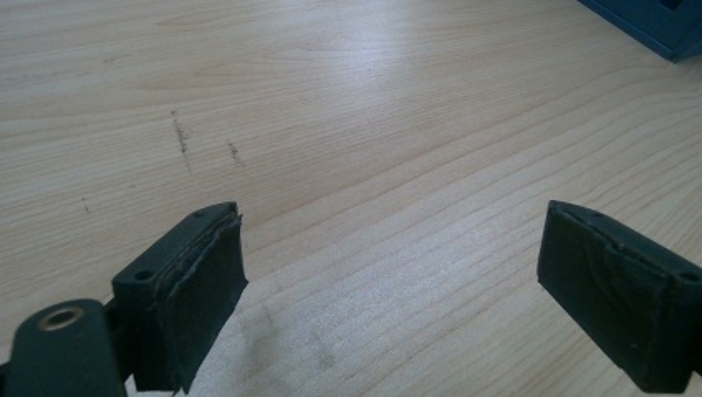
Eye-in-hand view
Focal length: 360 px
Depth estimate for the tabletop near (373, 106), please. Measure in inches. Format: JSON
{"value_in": 7.7}
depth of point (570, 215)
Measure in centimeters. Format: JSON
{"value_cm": 8.5}
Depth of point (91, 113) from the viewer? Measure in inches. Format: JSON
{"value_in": 6.9}
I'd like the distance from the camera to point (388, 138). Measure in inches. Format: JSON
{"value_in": 7.2}
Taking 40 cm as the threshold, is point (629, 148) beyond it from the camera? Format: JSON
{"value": false}
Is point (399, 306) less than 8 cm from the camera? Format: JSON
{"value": false}
